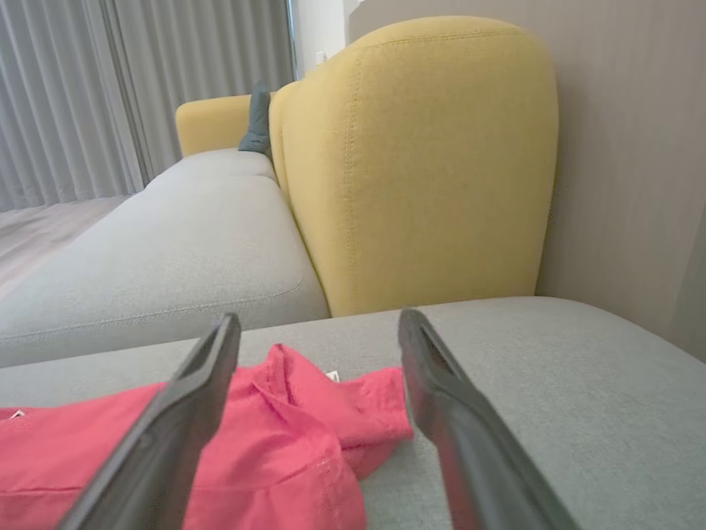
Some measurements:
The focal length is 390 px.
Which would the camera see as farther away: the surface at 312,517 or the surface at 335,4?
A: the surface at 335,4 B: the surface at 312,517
A: the surface at 335,4
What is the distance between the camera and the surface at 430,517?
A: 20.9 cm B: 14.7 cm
A: 20.9 cm
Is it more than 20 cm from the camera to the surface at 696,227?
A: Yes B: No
A: Yes
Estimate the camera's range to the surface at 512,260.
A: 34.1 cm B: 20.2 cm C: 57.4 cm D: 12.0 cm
C: 57.4 cm
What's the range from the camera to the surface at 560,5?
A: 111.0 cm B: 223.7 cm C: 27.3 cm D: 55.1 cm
D: 55.1 cm
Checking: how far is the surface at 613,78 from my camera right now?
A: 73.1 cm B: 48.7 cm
B: 48.7 cm
